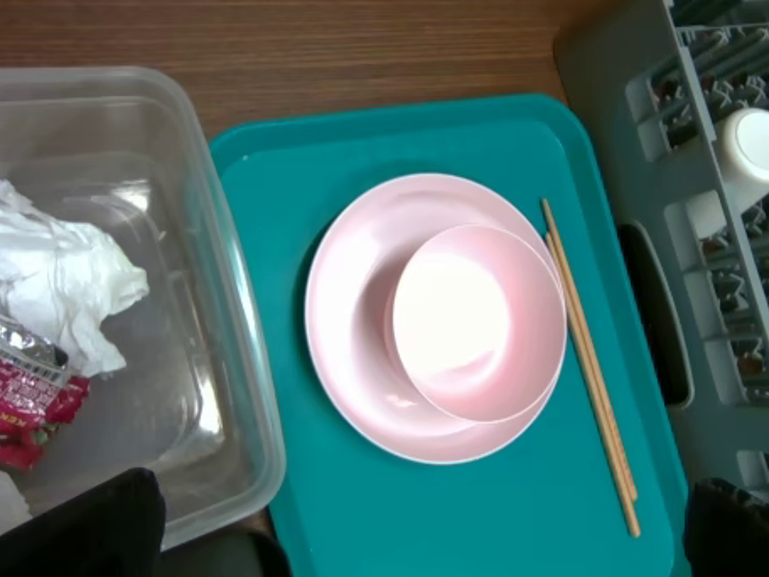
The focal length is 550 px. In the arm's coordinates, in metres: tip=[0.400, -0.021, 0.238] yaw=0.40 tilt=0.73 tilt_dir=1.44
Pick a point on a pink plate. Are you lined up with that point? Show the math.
Pink plate: pixel (422, 203)
Where the gripper would land, going straight down: (278, 435)
Error right in the picture ≈ 0.100 m
Error up in the picture ≈ 0.141 m
Picture right, in the arm's axes = (cos(yaw), sin(yaw)) = (cos(0.40), sin(0.40)) = (0.921, 0.389)
Picture up, in the arm's axes = (-sin(yaw), cos(yaw)) = (-0.389, 0.921)
Move = error right * picture right + error up * picture up = 0.100 * (0.921, 0.389) + 0.141 * (-0.389, 0.921) = (0.037, 0.169) m
New position = tip + move = (0.400, -0.021) + (0.037, 0.169) = (0.437, 0.148) m
Distance to move = sqrt(0.037^2 + 0.169^2) = 0.173 m
Lined up (within 0.02 m)? 0.173 >= 0.02, so no
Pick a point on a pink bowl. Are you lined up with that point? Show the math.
Pink bowl: pixel (479, 314)
Where the gripper would land, going straight down: (278, 435)
Error right in the picture ≈ 0.147 m
Error up in the picture ≈ 0.071 m
Picture right, in the arm's axes = (cos(yaw), sin(yaw)) = (cos(0.40), sin(0.40)) = (0.921, 0.389)
Picture up, in the arm's axes = (-sin(yaw), cos(yaw)) = (-0.389, 0.921)
Move = error right * picture right + error up * picture up = 0.147 * (0.921, 0.389) + 0.071 * (-0.389, 0.921) = (0.108, 0.123) m
New position = tip + move = (0.400, -0.021) + (0.108, 0.123) = (0.508, 0.102) m
Distance to move = sqrt(0.108^2 + 0.123^2) = 0.164 m
Lined up (within 0.02 m)? 0.164 >= 0.02, so no
